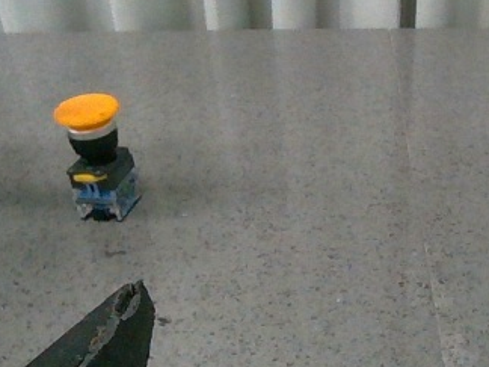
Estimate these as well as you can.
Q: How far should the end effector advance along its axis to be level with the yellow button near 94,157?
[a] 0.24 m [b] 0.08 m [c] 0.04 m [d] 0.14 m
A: [a] 0.24 m
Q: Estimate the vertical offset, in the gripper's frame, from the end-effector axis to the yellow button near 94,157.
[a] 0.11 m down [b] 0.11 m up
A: [a] 0.11 m down
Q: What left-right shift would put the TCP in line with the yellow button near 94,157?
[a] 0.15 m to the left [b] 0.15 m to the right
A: [a] 0.15 m to the left
